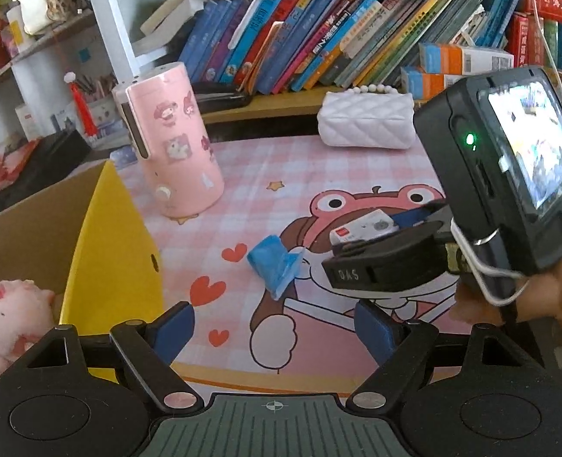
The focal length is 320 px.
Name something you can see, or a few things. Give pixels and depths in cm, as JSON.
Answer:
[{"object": "pink plush pig", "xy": [11, 318], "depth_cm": 15.2}, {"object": "yellow box", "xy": [110, 232], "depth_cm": 19.4}]

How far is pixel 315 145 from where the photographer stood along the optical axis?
430 mm

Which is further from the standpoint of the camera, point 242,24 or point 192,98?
point 242,24

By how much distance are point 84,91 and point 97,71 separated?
8.9cm

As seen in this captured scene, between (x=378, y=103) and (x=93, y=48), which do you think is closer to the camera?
(x=378, y=103)

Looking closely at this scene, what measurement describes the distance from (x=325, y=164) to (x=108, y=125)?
0.543 metres

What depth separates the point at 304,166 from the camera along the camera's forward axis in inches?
15.46

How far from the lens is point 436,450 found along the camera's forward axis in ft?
0.138

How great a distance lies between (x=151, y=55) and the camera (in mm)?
475

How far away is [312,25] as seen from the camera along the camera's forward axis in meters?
0.428

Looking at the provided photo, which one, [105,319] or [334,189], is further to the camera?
[334,189]

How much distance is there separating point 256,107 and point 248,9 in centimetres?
16.8

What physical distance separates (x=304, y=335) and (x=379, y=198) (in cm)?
16.9

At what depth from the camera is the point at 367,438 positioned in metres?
0.049

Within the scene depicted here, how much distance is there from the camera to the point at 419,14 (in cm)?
37.3

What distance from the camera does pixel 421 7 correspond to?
357mm

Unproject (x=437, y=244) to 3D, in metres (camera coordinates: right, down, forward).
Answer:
(0.078, 0.008, 0.147)

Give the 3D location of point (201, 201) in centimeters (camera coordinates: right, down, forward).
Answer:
(-8.9, -3.0, 35.1)
